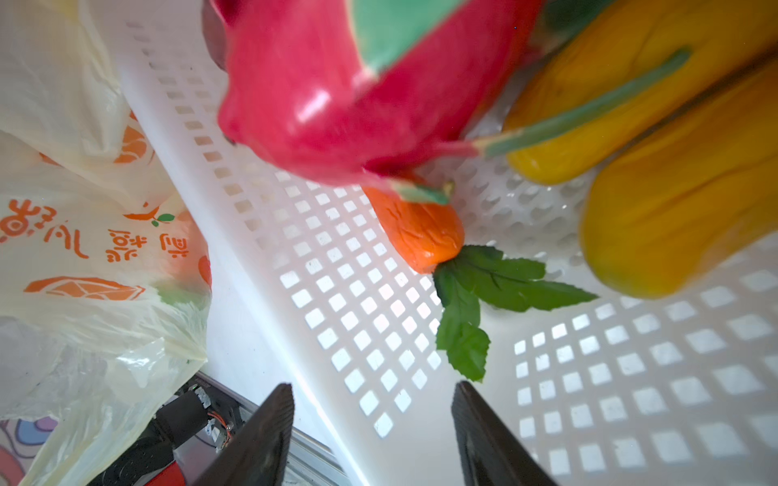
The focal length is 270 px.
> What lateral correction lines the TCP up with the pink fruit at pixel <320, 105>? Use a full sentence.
For the fingers to line up with the pink fruit at pixel <320, 105>, the hand should shift 1.2 centimetres left.
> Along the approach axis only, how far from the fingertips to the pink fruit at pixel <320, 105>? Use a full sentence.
Only counting the approach direction, the pink fruit at pixel <320, 105> is forward of the fingertip plane by 1.2 centimetres.
